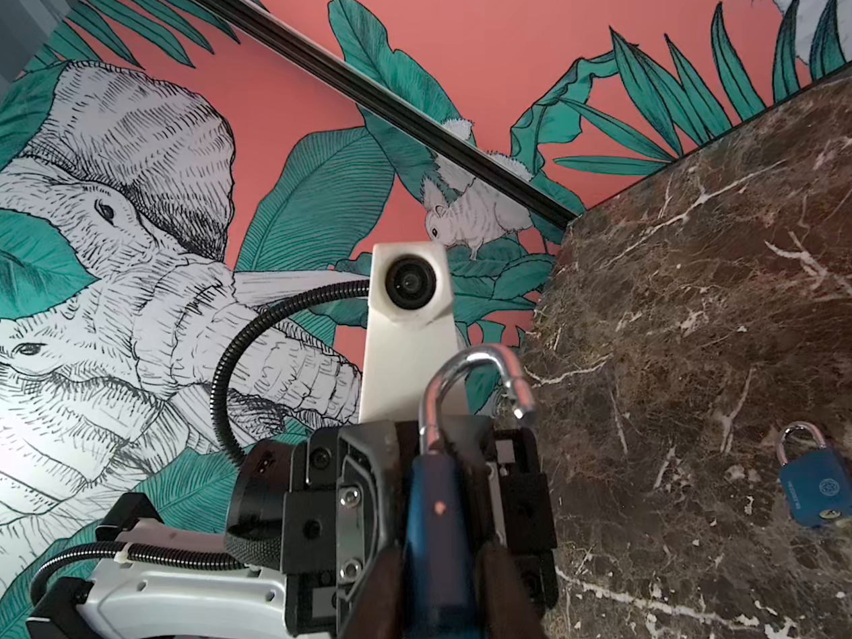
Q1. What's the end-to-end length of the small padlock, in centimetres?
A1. Approx. 7 centimeters

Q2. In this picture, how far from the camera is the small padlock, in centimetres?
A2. Approx. 28 centimeters

